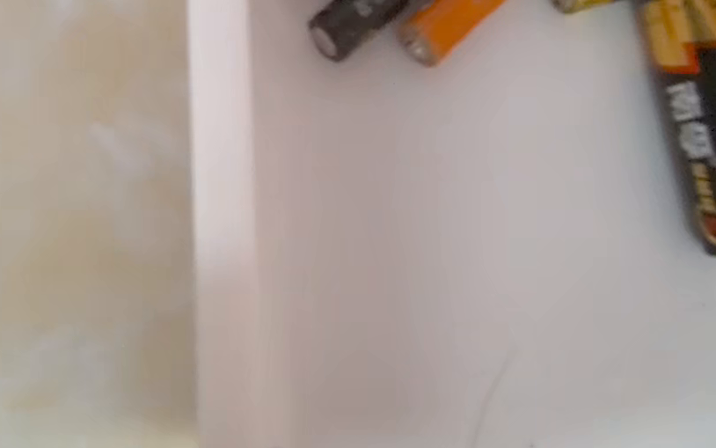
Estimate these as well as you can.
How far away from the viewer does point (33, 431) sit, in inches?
Looks like 4.5 in.
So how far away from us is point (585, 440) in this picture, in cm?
Maybe 13.1 cm.
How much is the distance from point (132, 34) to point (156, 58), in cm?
My estimate is 0.7 cm.
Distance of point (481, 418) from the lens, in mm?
Estimated at 126 mm.
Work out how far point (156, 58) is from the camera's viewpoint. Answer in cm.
Roughly 11.8 cm.
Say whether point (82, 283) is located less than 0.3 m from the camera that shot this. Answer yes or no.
yes
